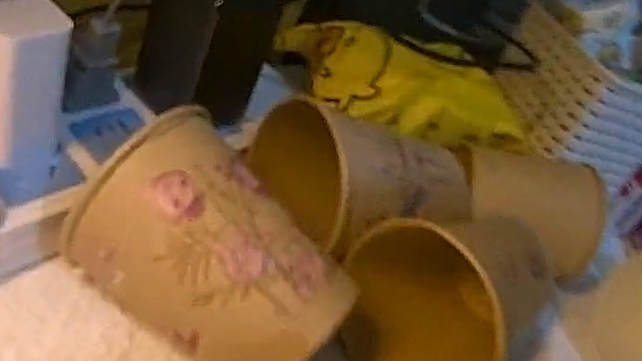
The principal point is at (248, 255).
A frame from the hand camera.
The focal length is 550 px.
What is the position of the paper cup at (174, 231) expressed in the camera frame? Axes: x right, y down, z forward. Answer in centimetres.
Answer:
(-2.1, -0.1, 15.8)
